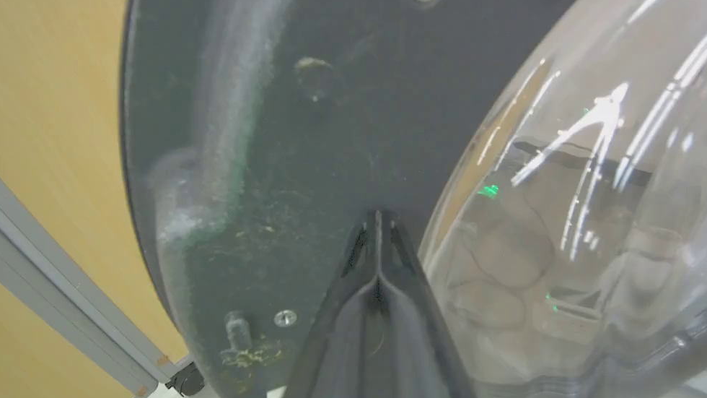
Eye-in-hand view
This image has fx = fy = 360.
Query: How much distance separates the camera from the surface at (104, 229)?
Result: Looks like 55.6 cm.
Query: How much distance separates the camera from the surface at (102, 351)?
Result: Looks like 61.6 cm.
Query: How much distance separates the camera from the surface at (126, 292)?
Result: Looks like 60.2 cm.
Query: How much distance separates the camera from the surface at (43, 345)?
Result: Looks like 55.8 cm.
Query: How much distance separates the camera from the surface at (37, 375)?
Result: Looks like 56.6 cm.
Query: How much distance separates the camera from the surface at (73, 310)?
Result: Looks like 57.0 cm.
